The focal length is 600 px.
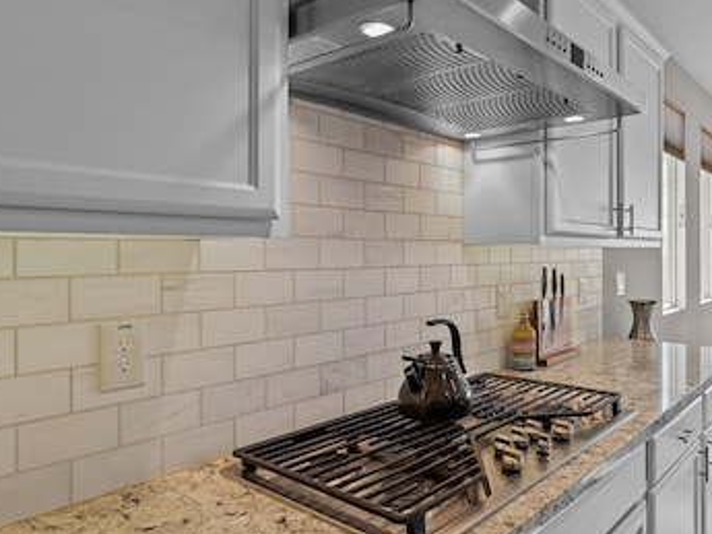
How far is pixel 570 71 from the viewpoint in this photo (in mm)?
1229

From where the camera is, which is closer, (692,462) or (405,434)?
(405,434)

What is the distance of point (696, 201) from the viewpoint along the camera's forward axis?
13.7ft

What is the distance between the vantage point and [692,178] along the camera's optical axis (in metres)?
4.15

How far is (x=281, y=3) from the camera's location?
0.99m

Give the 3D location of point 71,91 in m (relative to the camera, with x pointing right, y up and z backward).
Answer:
(-0.33, 0.21, -0.77)

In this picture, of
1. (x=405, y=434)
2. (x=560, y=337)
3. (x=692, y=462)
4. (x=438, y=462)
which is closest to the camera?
(x=438, y=462)

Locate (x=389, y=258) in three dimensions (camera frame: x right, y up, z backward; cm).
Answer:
(10, 2, -166)

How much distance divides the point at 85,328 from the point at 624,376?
1.57 meters

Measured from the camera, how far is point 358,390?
1583mm

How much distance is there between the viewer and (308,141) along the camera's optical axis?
4.72ft

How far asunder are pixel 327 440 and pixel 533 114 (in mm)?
983

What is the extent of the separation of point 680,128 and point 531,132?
2.88 metres

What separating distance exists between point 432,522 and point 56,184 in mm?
697

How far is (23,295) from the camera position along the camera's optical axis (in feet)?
3.48

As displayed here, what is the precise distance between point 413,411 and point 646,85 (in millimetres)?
1760

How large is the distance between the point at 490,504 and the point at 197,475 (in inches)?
22.8

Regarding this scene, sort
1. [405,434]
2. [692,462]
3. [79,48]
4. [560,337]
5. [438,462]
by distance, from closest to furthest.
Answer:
[79,48] → [438,462] → [405,434] → [692,462] → [560,337]

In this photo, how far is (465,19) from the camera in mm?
1004

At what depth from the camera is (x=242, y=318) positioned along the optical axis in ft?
4.38

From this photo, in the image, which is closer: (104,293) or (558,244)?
(104,293)

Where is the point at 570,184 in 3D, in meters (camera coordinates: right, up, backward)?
(0.70, 0.26, -1.83)

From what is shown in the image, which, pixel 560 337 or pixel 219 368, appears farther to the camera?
pixel 560 337
